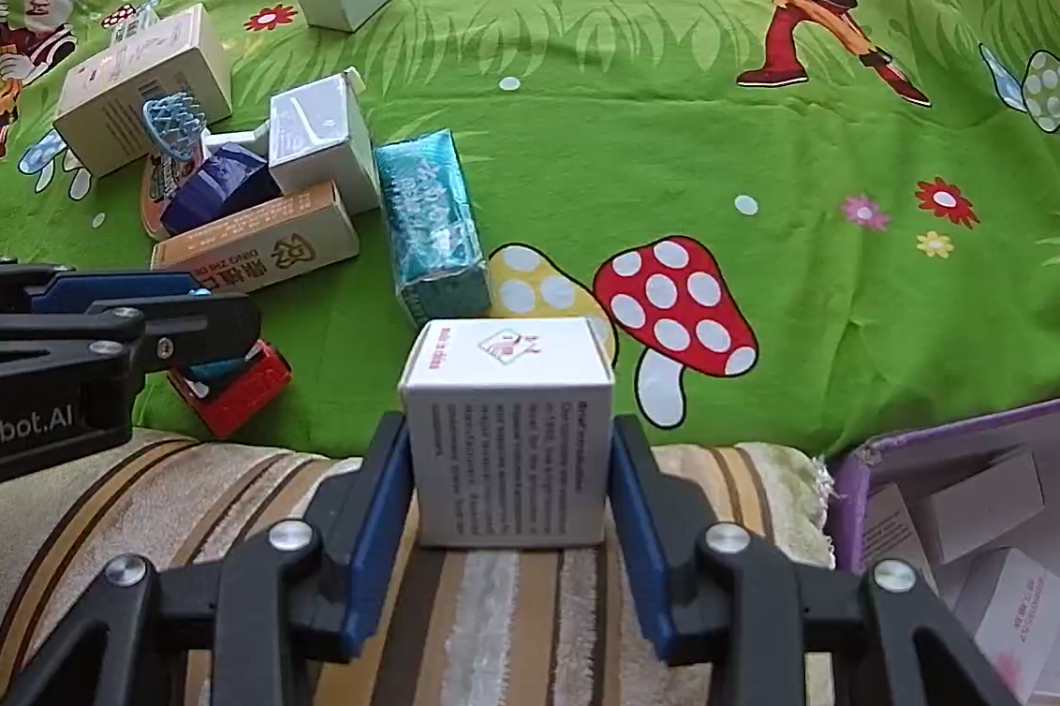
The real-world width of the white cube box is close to 0.039 meters.
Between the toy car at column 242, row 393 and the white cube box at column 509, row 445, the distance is 0.110 meters.
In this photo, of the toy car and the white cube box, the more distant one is the toy car.
